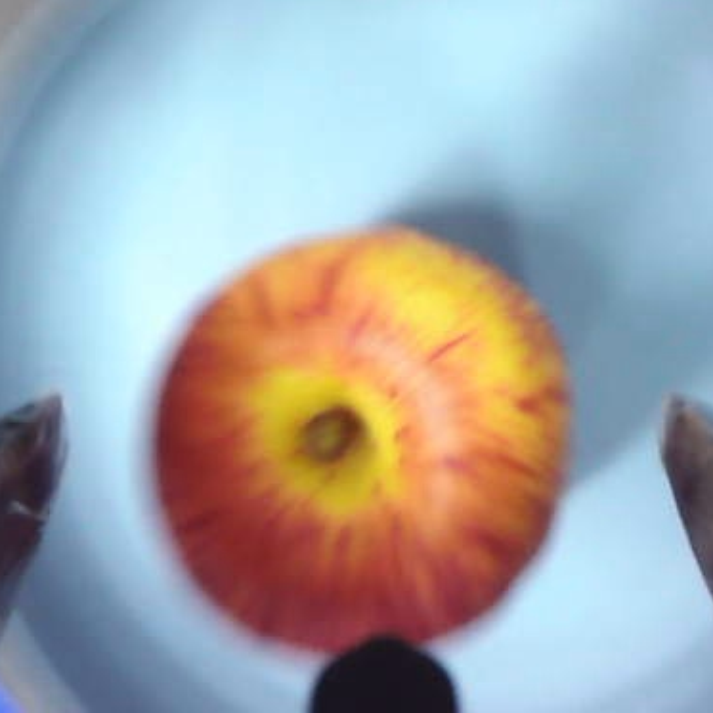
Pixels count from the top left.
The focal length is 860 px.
What's the spacing between the jaw tips and the apple? Answer: 1cm
